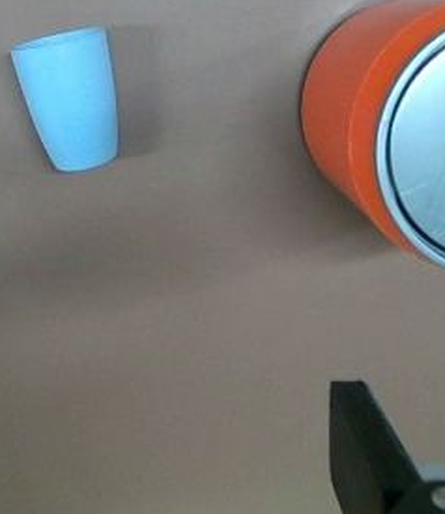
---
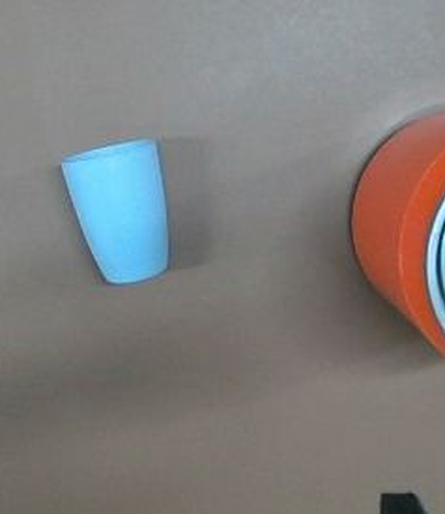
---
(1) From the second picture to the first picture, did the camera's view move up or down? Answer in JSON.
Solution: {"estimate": "down"}
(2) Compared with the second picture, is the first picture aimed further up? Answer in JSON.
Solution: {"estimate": "no"}
